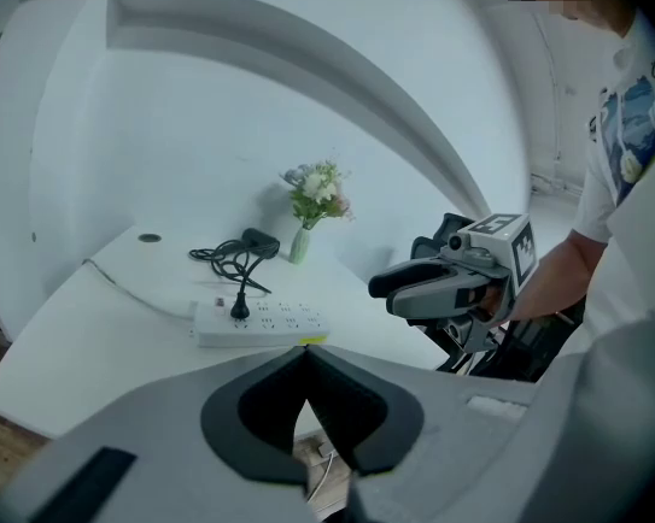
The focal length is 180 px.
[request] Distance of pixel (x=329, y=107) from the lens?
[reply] 55.8 cm
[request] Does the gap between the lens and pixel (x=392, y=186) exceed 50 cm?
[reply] yep
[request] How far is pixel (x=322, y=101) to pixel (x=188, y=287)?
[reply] 73.8 cm
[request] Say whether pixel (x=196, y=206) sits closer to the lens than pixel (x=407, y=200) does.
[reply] yep
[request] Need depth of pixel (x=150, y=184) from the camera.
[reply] 38.5 cm
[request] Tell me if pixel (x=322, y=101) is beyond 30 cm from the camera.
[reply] yep
